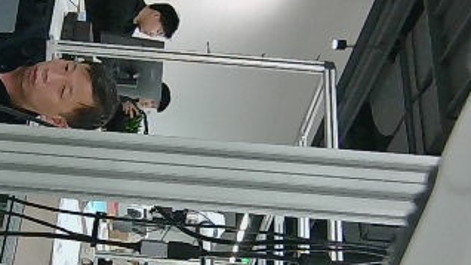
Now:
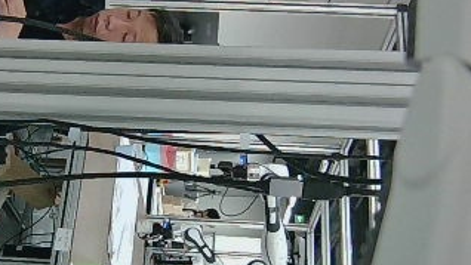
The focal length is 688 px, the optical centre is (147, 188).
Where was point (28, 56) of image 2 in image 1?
out of view
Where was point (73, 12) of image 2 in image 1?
[14, 62]
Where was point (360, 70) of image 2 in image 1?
[217, 156]
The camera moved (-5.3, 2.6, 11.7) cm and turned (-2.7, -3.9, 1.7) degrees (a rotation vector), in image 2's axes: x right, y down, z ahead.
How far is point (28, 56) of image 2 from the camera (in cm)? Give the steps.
Match in image 1: out of view, so can't triangulate
Depth ≈ 53.9 cm
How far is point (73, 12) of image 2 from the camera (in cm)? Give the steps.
Match in image 1: (14, 62)
Lens distortion: small
With the camera's turn undone = (14, 62) rotated by (2.7, 3.9, -1.7) degrees = (57, 33)
Parallax in y = 33 - 12 = 21 px
Pixels from centre = 33 - 188 = -155 px
Depth = (focal length × move down - pixels from centre × move ahead) / parallax = (688 × 2.6 - (-155) × 11.7) / 21 = (1788.8 - (-1813.5)) / 21 = 3602.3 / 21 = 171.5 cm
